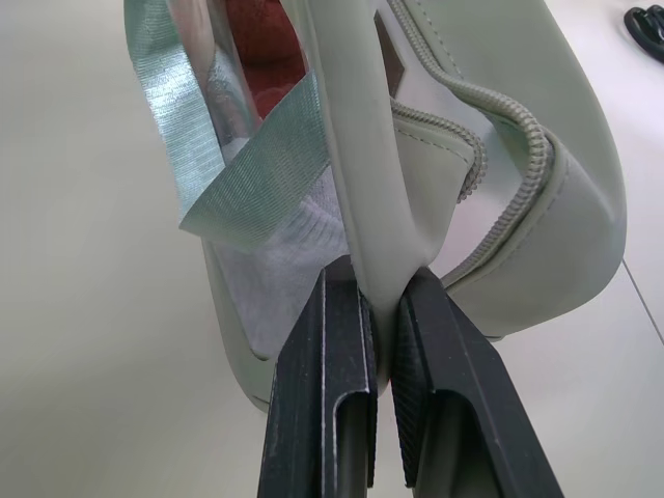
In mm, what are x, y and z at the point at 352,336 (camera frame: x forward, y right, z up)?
(63, 4, -14)

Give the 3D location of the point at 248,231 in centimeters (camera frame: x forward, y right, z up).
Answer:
(11.7, -2.2, 0.5)

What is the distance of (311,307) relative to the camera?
69 mm

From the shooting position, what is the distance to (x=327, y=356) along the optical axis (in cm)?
6.1

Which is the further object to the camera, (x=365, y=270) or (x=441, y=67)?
(x=441, y=67)

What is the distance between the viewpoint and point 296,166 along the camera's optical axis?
4.00 inches

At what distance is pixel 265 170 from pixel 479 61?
0.201 feet

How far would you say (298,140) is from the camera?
0.316 feet

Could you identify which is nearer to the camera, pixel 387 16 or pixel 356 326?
pixel 356 326

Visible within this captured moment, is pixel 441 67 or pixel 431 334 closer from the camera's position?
pixel 431 334

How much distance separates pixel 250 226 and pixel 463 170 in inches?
2.31

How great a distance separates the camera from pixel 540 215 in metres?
0.084

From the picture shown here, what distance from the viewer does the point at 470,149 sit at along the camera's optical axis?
0.289 ft

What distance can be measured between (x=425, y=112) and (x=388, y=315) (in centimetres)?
4.7

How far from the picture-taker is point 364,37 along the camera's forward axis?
0.072 meters

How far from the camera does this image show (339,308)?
0.068 m

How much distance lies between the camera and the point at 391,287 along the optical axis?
7.2 cm

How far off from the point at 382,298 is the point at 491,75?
0.069m

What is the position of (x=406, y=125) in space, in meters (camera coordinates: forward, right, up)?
(0.090, 0.018, 0.027)

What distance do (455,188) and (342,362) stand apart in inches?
1.91
